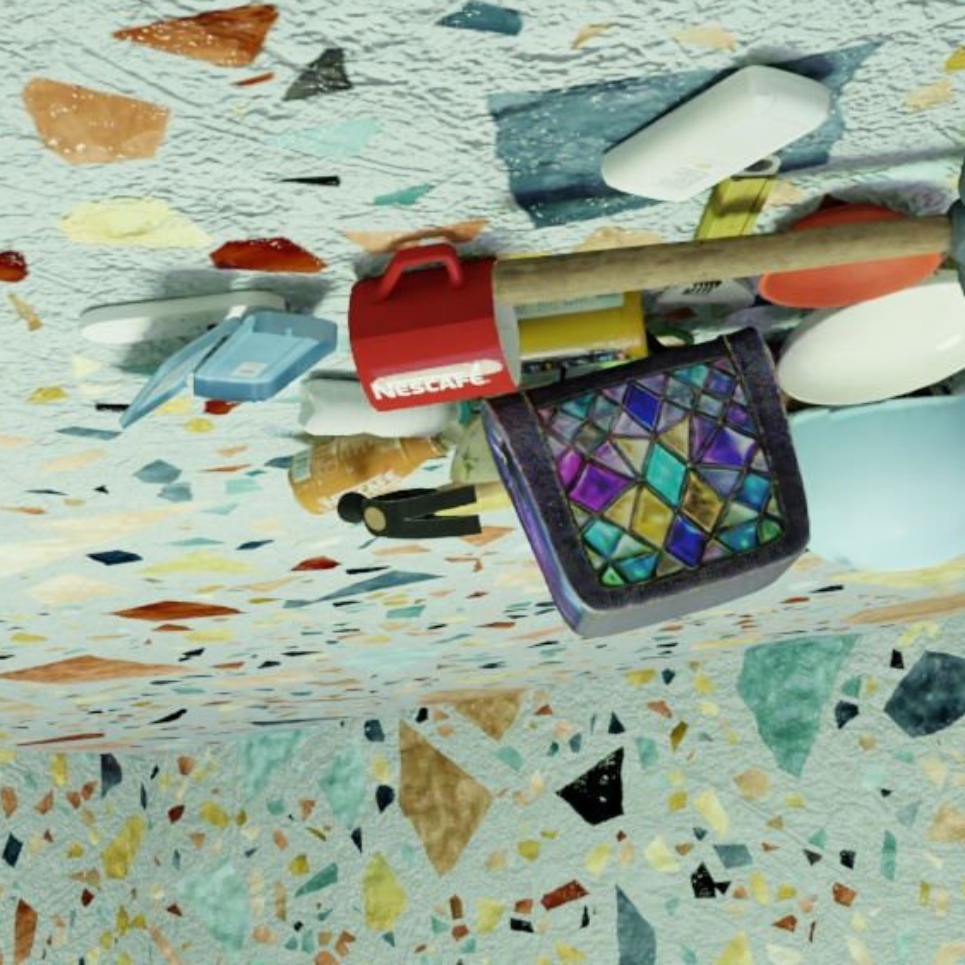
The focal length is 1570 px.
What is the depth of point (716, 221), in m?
1.019
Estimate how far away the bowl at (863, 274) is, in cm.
104.7
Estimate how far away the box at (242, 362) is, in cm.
109.8
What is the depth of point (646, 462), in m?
1.078
